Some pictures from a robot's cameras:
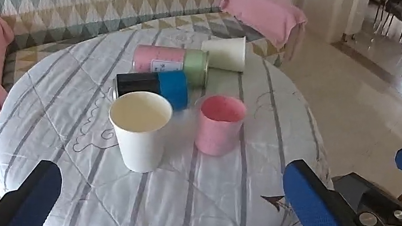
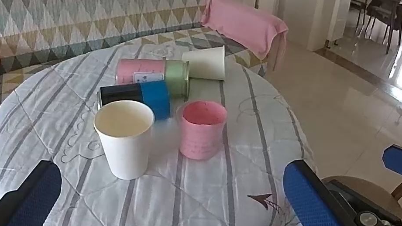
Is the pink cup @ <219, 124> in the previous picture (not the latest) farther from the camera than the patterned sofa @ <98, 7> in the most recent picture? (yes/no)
no
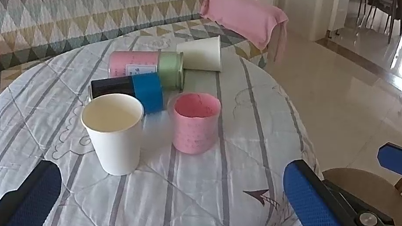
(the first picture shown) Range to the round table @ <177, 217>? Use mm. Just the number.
283
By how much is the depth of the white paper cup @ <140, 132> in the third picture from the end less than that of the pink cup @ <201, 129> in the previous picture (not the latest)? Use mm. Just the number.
53
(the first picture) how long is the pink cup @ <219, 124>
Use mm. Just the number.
84
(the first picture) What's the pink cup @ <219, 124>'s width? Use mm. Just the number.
55
